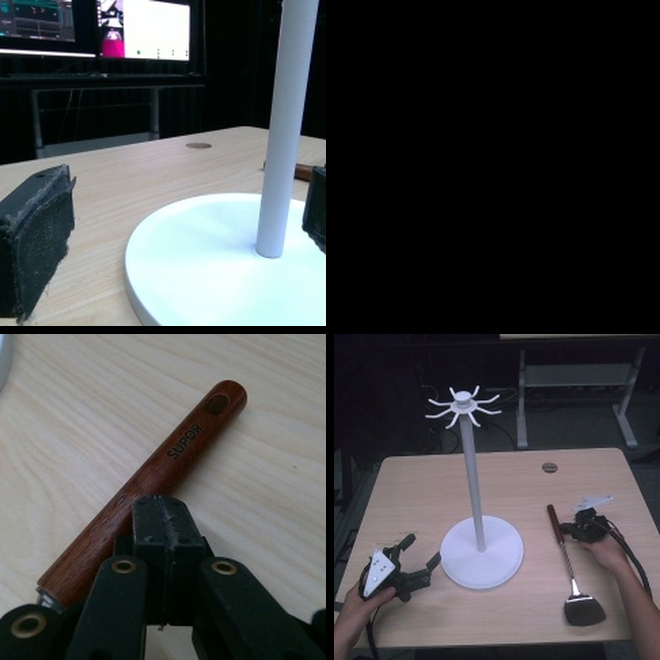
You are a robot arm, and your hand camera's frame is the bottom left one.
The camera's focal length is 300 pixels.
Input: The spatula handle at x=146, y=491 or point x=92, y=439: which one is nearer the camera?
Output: The closer one is the spatula handle at x=146, y=491.
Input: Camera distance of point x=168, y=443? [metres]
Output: That's 0.113 metres.
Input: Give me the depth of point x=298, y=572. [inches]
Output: Approximately 4.8 inches.
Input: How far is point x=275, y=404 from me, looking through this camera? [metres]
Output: Its depth is about 0.164 metres.
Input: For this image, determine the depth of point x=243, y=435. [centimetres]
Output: Somewhere near 15.2 centimetres.
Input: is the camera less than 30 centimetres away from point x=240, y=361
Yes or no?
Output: Yes
